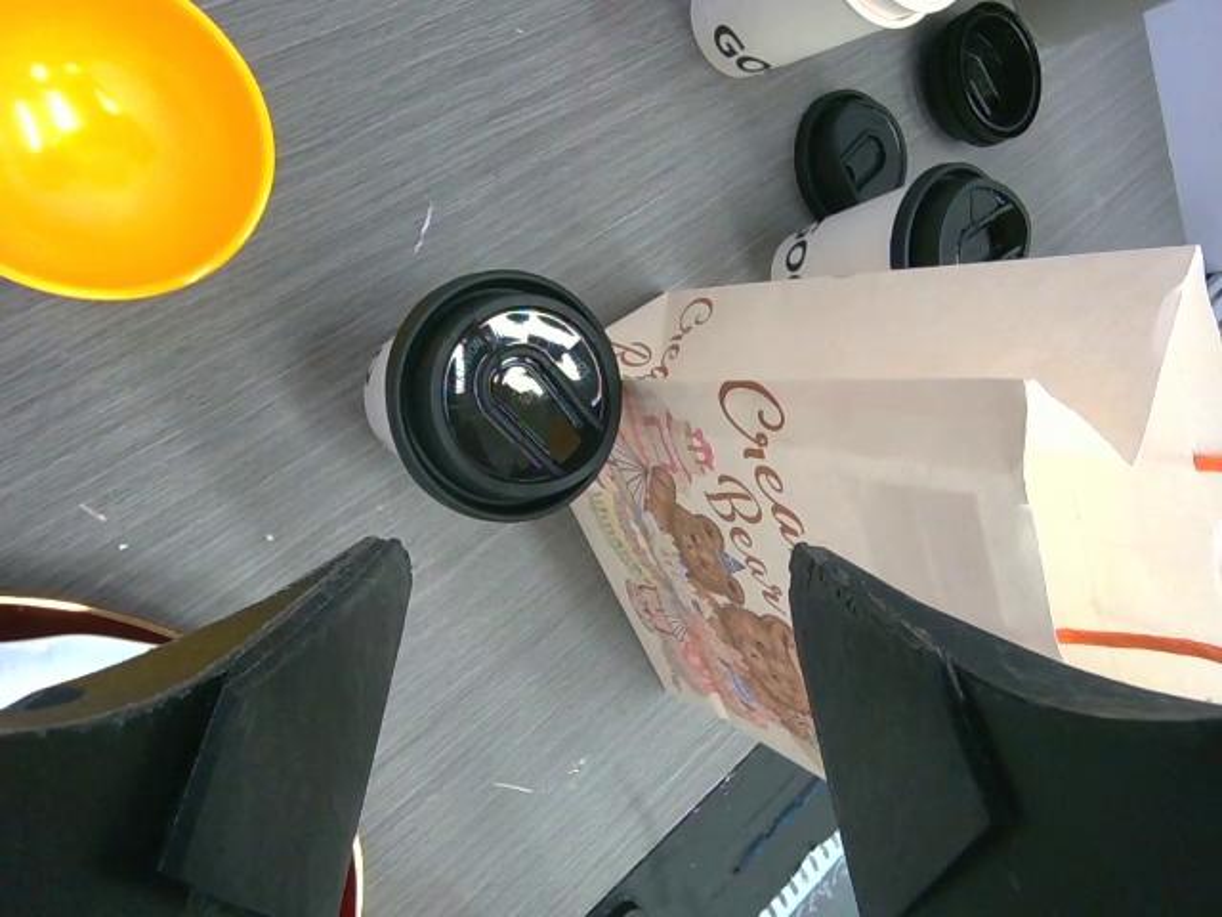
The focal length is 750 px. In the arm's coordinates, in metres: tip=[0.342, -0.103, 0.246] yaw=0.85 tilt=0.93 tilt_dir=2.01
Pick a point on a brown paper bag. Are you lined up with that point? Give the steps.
Brown paper bag: pixel (982, 430)
Spot straight below the gripper: (432, 499)
Error right in the image ~ 0.085 m
Error up in the image ~ 0.024 m
Image right, in the arm's axes = (cos(yaw), sin(yaw)) = (cos(0.85), sin(0.85)) = (0.660, 0.751)
Image up, in the arm's axes = (-sin(yaw), cos(yaw)) = (-0.751, 0.660)
Move = error right * image right + error up * image up = 0.085 * (0.660, 0.751) + 0.024 * (-0.751, 0.660) = (0.038, 0.080) m
Target = tip + move = (0.342, -0.103) + (0.038, 0.080) = (0.380, -0.023) m
Length of the move = sqrt(0.038**2 + 0.080**2) = 0.089 m
Lined up (within 0.02 m)? 0.089 >= 0.02, so no
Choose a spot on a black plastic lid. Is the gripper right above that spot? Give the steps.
Black plastic lid: pixel (503, 373)
Spot straight below the gripper: (432, 499)
Error right in the image ~ 0.021 m
Error up in the image ~ 0.043 m
Image right, in the arm's axes = (cos(yaw), sin(yaw)) = (cos(0.85), sin(0.85)) = (0.660, 0.751)
Image up, in the arm's axes = (-sin(yaw), cos(yaw)) = (-0.751, 0.660)
Move = error right * image right + error up * image up = 0.021 * (0.660, 0.751) + 0.043 * (-0.751, 0.660) = (-0.018, 0.044) m
Target = tip + move = (0.342, -0.103) + (-0.018, 0.044) = (0.324, -0.059) m
Length of the move = sqrt((-0.018)**2 + 0.044**2) = 0.048 m
Lined up (within 0.02 m)? 0.048 >= 0.02, so no
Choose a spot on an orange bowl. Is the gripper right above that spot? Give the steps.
Orange bowl: pixel (138, 144)
Spot straight below the gripper: (432, 499)
Error right in the image ~ -0.088 m
Error up in the image ~ 0.130 m
Image right, in the arm's axes = (cos(yaw), sin(yaw)) = (cos(0.85), sin(0.85)) = (0.660, 0.751)
Image up, in the arm's axes = (-sin(yaw), cos(yaw)) = (-0.751, 0.660)
Move = error right * image right + error up * image up = -0.088 * (0.660, 0.751) + 0.130 * (-0.751, 0.660) = (-0.156, 0.020) m
Target = tip + move = (0.342, -0.103) + (-0.156, 0.020) = (0.186, -0.083) m
Length of the move = sqrt((-0.156)**2 + 0.020**2) = 0.157 m
Lined up (within 0.02 m)? 0.157 >= 0.02, so no
